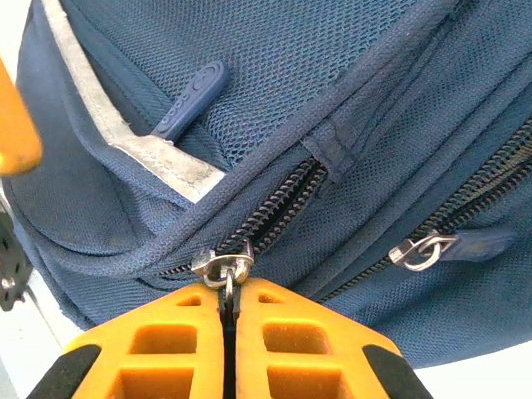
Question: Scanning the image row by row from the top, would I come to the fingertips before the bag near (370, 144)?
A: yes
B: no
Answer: B

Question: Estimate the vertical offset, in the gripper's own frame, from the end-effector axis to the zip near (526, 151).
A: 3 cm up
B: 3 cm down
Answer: A

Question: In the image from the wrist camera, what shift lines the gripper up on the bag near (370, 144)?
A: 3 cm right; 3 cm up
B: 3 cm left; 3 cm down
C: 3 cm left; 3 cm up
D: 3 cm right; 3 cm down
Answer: A

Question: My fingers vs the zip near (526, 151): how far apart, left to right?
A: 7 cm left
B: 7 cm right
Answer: B

